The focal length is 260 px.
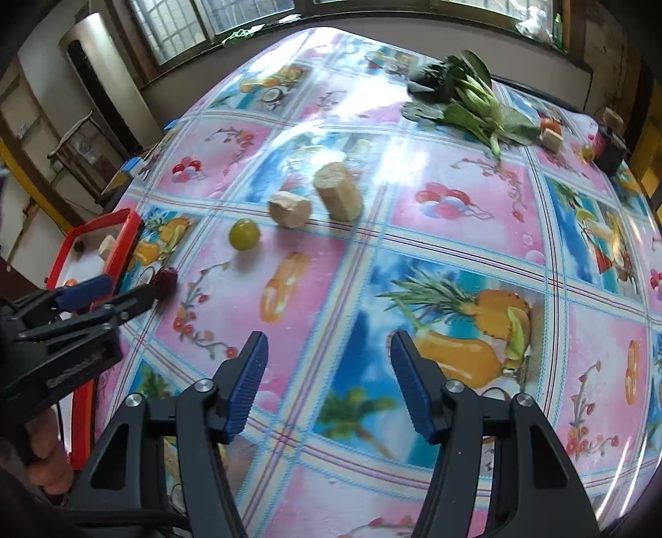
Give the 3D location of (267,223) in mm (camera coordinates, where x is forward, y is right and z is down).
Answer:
(202, -49, -41)

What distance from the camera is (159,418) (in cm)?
6.0

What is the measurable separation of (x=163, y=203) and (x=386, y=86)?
1.137 ft

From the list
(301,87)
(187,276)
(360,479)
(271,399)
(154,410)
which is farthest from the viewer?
(301,87)

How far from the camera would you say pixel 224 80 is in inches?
12.61

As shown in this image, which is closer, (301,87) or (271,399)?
(271,399)

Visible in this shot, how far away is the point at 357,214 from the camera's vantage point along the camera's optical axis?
183 mm

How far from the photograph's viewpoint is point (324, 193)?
166mm

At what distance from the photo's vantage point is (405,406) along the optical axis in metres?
0.12

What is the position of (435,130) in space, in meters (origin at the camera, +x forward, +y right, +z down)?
(0.231, 0.118, -0.157)

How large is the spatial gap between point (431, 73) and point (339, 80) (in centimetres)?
13.6

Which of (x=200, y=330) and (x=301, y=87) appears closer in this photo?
(x=200, y=330)

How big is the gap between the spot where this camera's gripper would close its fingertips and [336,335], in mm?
18

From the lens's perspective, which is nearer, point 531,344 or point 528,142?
point 531,344

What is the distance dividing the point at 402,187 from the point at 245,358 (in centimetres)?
17.2

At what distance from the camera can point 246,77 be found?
11.84 inches

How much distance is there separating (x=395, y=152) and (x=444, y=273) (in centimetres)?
13.3

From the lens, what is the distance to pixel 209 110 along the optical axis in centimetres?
28.8

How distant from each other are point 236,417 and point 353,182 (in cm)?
15.5

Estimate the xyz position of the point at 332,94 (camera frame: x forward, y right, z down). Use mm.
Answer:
(290, 7, -246)

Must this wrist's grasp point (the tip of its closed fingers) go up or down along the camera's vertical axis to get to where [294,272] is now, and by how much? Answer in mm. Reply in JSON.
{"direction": "up", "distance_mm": 37}

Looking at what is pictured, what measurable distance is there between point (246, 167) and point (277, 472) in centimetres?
27.7

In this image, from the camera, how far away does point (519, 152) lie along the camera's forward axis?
0.648 feet

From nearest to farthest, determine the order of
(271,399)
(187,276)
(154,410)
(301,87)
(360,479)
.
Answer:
(154,410) → (360,479) → (271,399) → (187,276) → (301,87)

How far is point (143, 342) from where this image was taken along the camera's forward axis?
0.553 feet

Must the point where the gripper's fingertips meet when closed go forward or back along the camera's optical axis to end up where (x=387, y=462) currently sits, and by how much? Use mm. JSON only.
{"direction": "back", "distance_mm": 24}

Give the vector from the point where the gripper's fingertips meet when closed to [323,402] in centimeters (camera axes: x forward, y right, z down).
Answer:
(-0.1, -0.3, 3.5)
